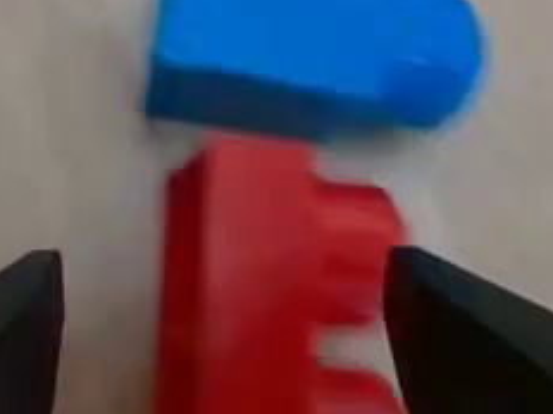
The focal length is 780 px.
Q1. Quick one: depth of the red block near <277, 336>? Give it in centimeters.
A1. 11.9 cm

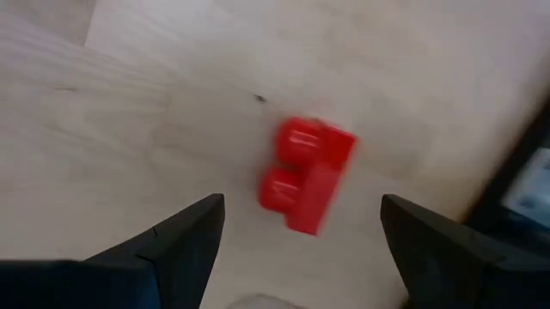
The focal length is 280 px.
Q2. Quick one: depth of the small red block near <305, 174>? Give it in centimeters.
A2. 16.0 cm

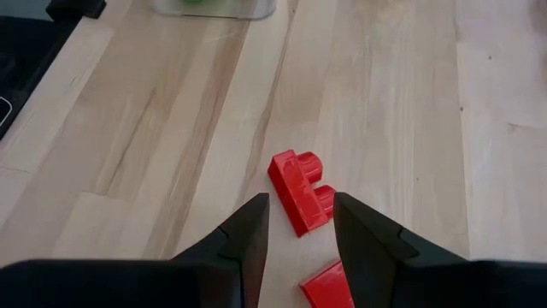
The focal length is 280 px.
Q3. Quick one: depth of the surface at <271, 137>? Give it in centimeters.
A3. 25.9 cm

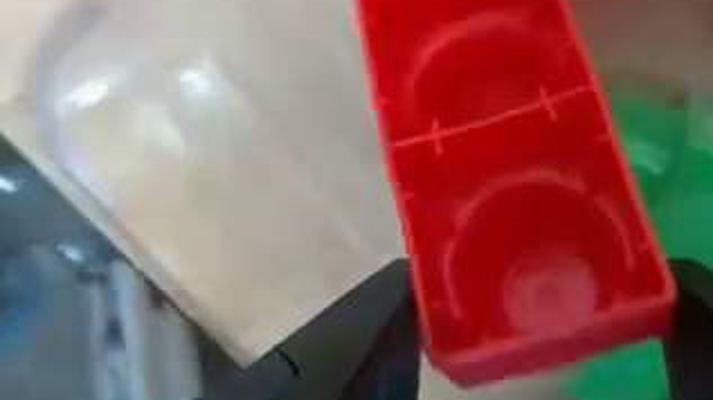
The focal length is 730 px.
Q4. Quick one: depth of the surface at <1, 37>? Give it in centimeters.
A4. 20.2 cm

